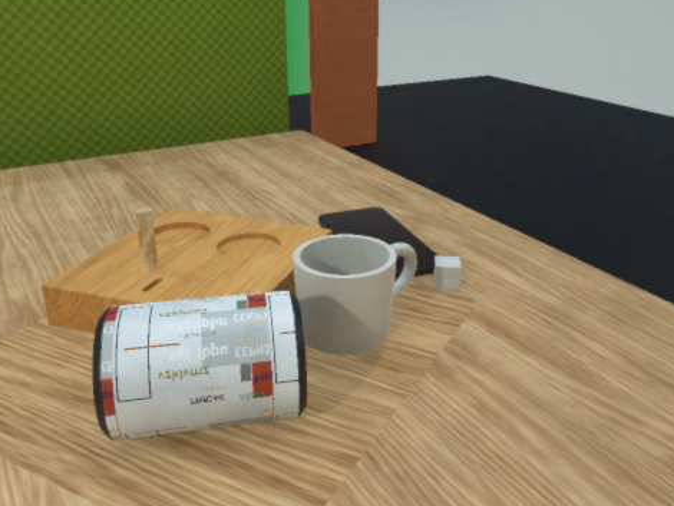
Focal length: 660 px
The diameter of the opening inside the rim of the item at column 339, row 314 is 6.4 cm.
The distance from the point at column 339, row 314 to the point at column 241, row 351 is 10.2 cm.
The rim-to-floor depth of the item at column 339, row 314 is 5.6 cm.
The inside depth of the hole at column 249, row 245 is 0.5 cm.
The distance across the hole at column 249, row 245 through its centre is 5.3 cm.
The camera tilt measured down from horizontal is 25°.
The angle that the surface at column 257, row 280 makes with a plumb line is 90°.
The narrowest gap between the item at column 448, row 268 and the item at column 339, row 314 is 3.0 cm.
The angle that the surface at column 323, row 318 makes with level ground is 86°.
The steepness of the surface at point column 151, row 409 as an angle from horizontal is 88°.
